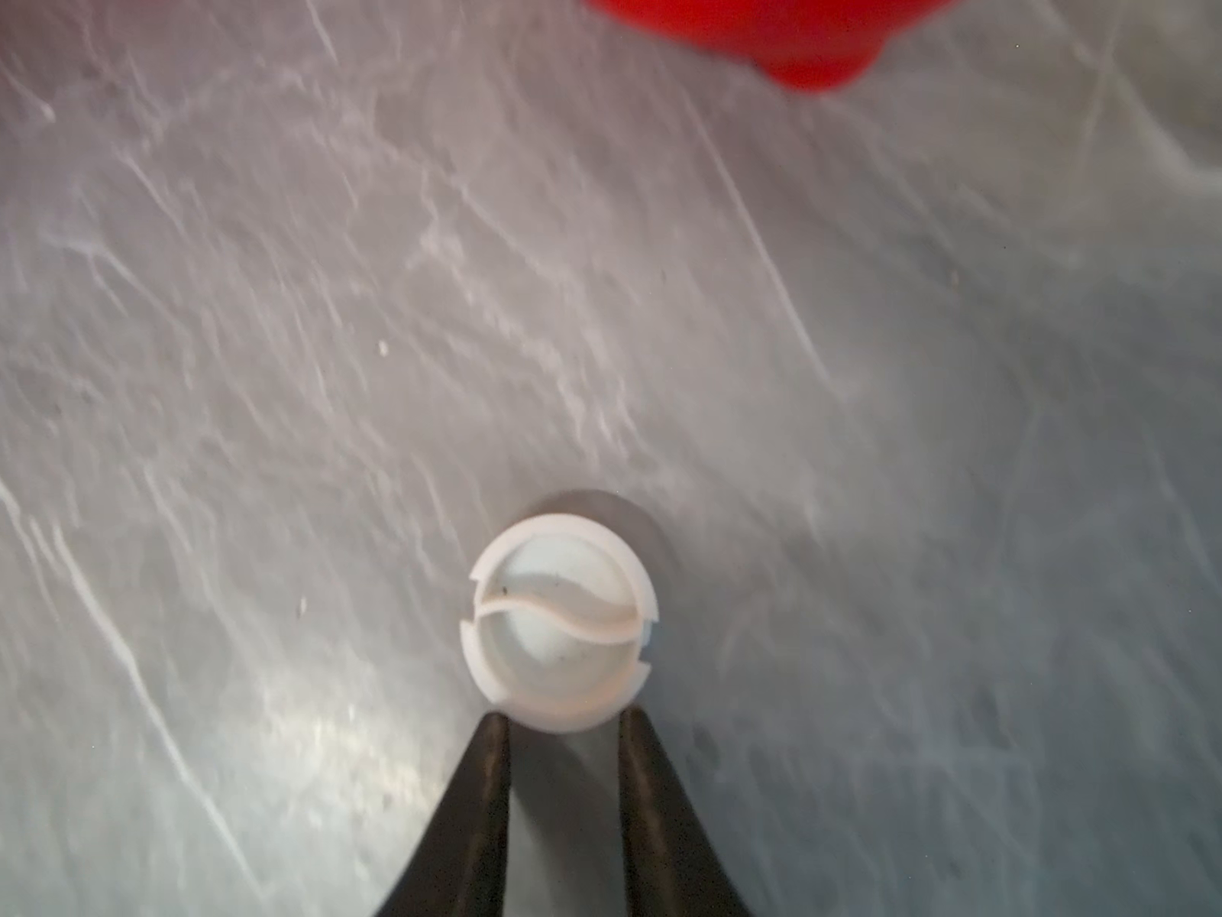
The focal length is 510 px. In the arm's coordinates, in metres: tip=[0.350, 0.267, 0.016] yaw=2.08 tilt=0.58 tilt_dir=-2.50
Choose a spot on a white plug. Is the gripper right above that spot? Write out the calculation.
White plug: at (562, 624)
Going straight down, the gripper lands at: (567, 738)
Gap right in the image ≈ -0.001 m
Gap up in the image ≈ 0.020 m
Image right, in the arm's axes = (cos(yaw), sin(yaw)) = (cos(2.08), sin(2.08)) = (-0.487, 0.873)
Image up, in the arm's axes = (-sin(yaw), cos(yaw)) = (-0.873, -0.487)
Move = gap right · image right + gap up · image up = -0.001 · (-0.487, 0.873) + 0.020 · (-0.873, -0.487) = (-0.017, -0.011) m
New position = tip + move = (0.350, 0.267) + (-0.017, -0.011) = (0.333, 0.256) m
Distance to move = √((-0.017)² + (-0.011)²) = 0.02025 m
Lined up (within 0.02 m)? 0.02025 ≥ 0.02, so no
